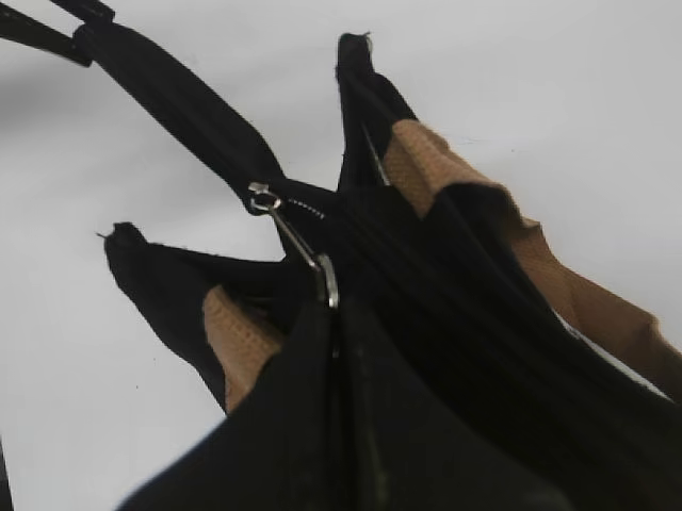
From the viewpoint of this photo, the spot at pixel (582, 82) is 0.37 m away.
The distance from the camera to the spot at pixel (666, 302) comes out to 0.32 m.
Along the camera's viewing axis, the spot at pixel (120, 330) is 0.34 m out.
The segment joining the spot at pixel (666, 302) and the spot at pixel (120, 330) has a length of 0.34 m.
